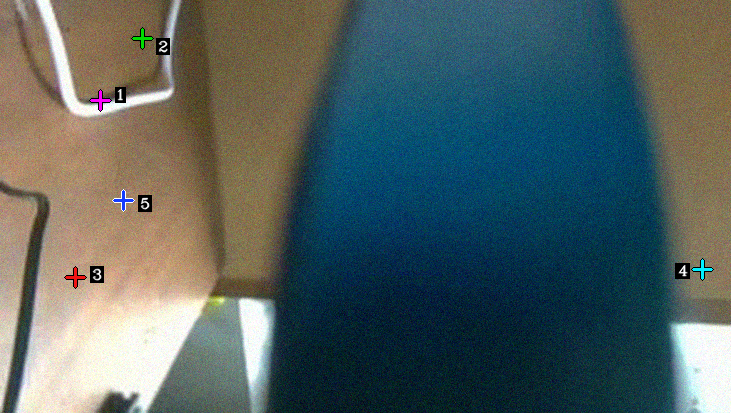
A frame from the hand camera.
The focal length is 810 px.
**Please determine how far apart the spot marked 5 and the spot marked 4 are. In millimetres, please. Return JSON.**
{"estimate_mm": 666}

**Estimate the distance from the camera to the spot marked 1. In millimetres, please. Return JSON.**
{"estimate_mm": 677}

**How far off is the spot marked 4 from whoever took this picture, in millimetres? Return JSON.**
{"estimate_mm": 957}

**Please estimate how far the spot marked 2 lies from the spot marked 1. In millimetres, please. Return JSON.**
{"estimate_mm": 110}

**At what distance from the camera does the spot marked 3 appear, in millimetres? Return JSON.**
{"estimate_mm": 645}

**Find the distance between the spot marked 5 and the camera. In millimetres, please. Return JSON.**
{"estimate_mm": 731}

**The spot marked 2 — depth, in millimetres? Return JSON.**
{"estimate_mm": 763}

